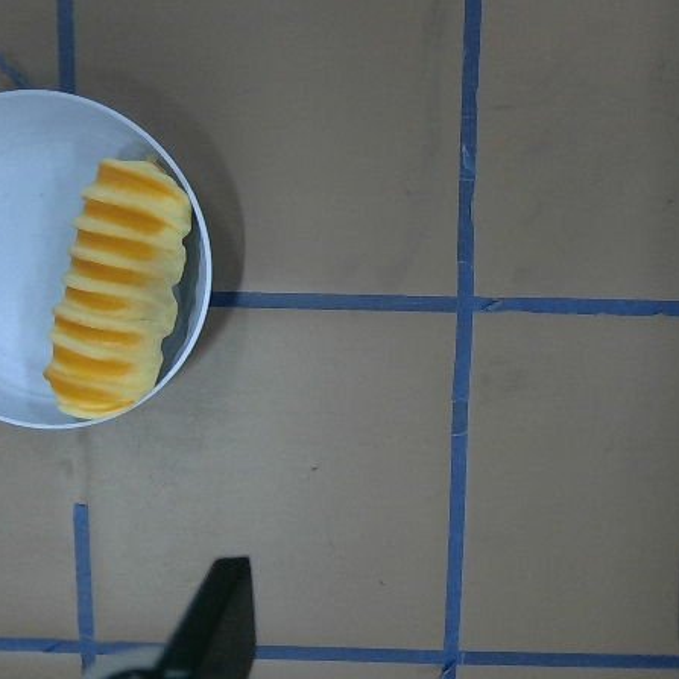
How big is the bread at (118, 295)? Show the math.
Real size ~ 14.8 cm
Opposite edges: (93, 417), (147, 162)
Size in pixels = sqrt((147 - 93)**2 + (417 - 162)**2) = 261 px
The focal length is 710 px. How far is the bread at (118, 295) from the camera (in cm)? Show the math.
Depth = focal length * real size / size in pixels = 710 * 14.8 / 261 = 40.3 cm
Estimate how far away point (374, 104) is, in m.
0.426
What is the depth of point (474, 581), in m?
0.468
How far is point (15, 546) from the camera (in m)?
0.466
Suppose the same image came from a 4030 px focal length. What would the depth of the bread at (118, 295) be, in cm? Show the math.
Depth = focal length * real size / size in pixels = 4030 * 14.8 / 261 = 228.5 cm
